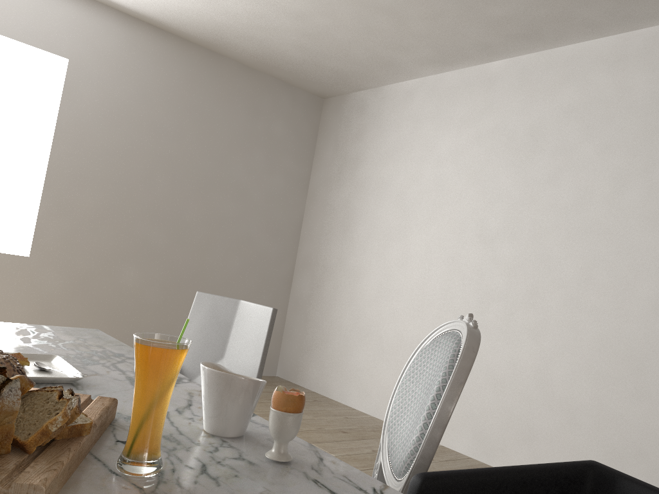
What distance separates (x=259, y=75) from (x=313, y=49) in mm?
755

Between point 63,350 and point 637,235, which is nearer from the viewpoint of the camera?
point 63,350

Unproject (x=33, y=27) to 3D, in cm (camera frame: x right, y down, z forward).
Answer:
(-179, -133, 345)

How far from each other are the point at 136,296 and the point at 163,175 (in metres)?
0.86

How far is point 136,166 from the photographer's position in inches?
153

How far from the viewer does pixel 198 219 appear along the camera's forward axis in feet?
13.8

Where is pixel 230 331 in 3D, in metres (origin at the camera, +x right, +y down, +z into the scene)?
(-0.33, 0.28, 1.87)

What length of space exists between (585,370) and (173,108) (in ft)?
10.2

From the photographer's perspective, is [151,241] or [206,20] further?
[151,241]

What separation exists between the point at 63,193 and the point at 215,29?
4.80ft

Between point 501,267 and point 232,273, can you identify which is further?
point 232,273

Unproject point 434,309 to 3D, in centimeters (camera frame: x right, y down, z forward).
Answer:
(66, 40, 360)

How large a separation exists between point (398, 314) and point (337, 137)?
1627mm

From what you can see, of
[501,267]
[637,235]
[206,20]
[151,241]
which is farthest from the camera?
[151,241]

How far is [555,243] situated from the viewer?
10.0ft

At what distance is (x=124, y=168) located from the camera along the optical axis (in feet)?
12.6

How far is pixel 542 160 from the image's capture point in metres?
3.20

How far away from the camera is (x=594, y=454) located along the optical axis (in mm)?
2723

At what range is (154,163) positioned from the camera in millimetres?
3976

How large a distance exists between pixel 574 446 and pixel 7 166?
378 centimetres

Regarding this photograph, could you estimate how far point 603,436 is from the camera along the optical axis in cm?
271

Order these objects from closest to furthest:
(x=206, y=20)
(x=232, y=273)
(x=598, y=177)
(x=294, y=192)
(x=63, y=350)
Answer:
(x=63, y=350) → (x=598, y=177) → (x=206, y=20) → (x=232, y=273) → (x=294, y=192)

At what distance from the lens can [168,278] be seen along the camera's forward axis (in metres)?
4.09
